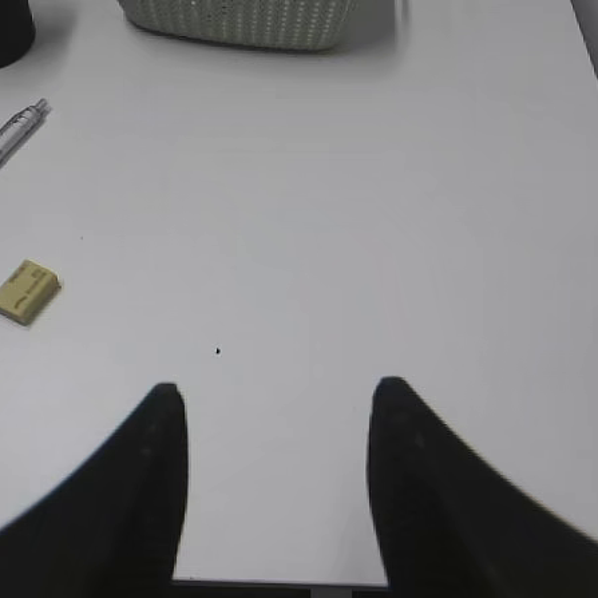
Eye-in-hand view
(1) Before I do anything, I need to know how wide the eraser is.
Solution: around 23 millimeters
(2) How long is the eraser in actual size?
Solution: around 33 millimeters
(3) Say the depth of the eraser.
Solution: around 353 millimeters
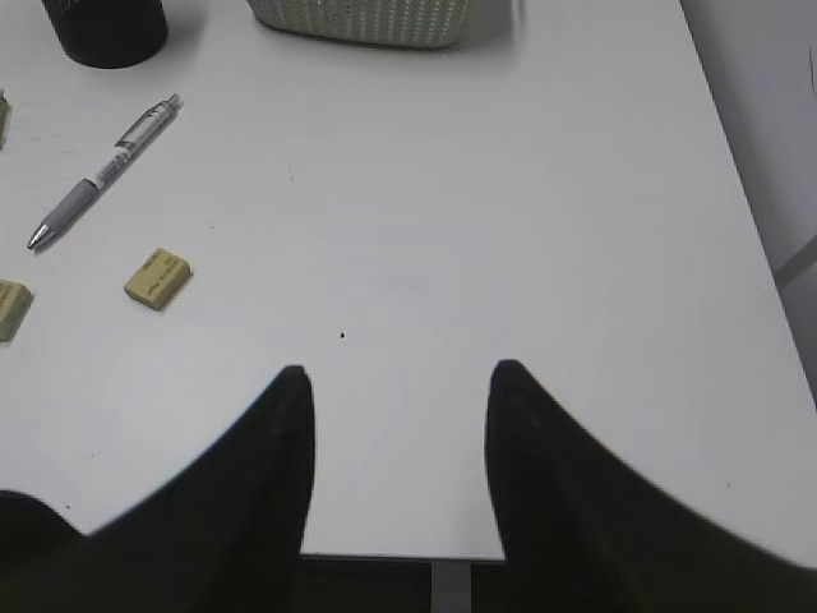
(4) Say the depth of the eraser.
Solution: around 351 millimeters
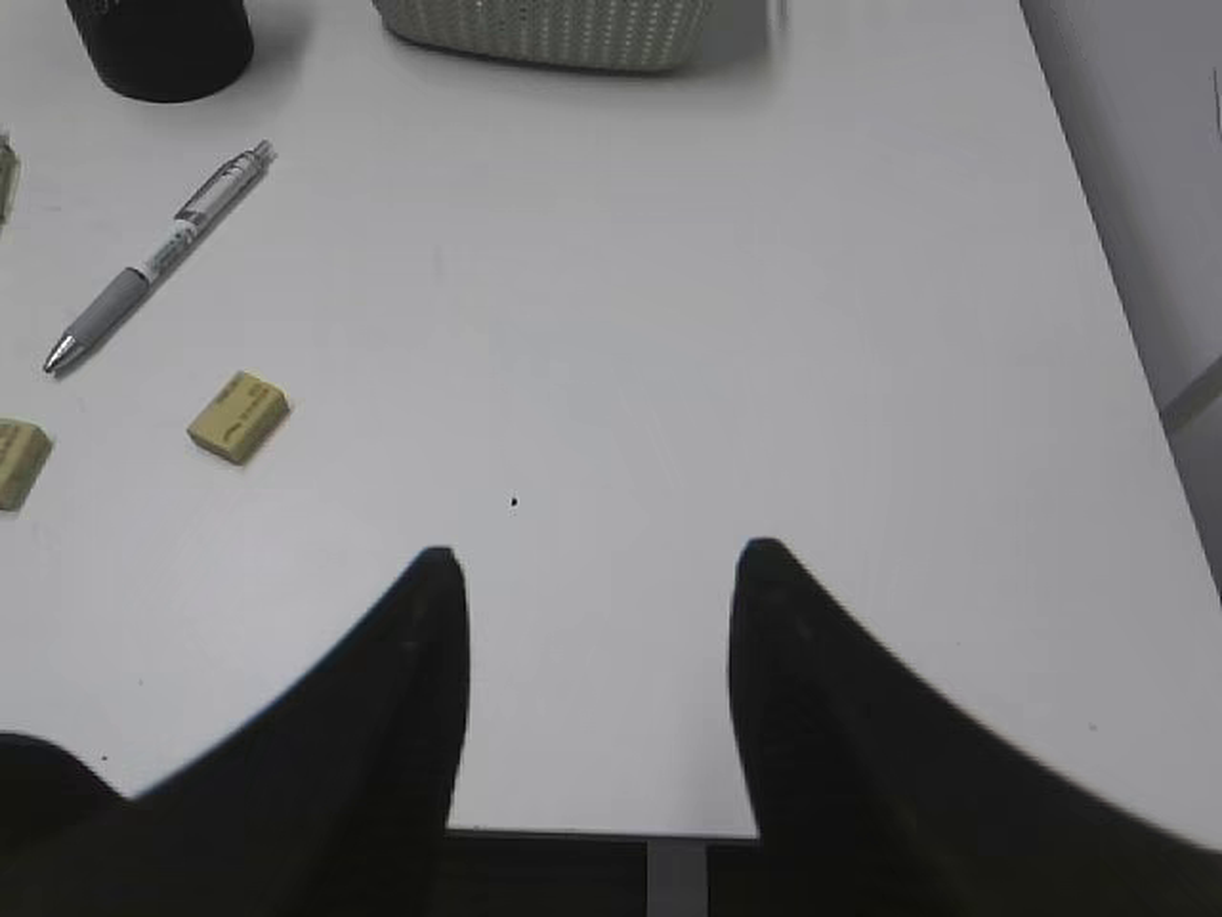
(5) Say the depth of the pen.
Solution: around 390 millimeters
